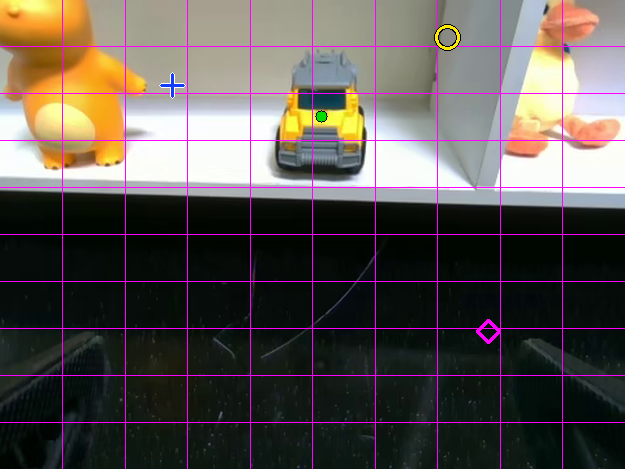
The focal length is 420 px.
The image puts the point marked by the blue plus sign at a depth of forty-six centimetres.
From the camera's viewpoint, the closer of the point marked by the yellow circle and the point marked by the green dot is the point marked by the green dot.
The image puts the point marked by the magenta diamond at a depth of thirty-one centimetres.
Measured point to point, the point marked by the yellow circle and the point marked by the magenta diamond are twenty-six centimetres apart.
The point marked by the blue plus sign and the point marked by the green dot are twenty-six centimetres apart.
